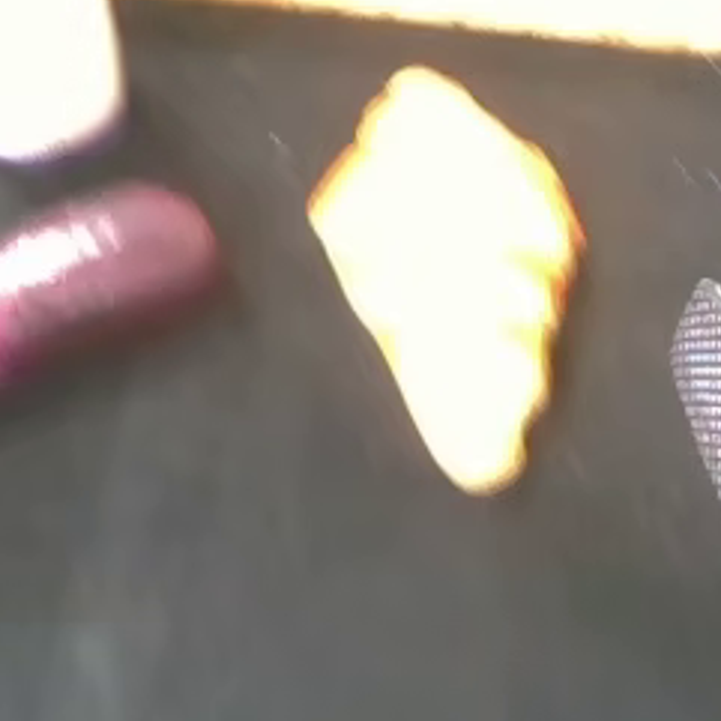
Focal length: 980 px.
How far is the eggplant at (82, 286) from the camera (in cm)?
32.7
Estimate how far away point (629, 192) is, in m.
0.358
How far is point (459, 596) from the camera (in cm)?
29.1
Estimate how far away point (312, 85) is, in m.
0.393
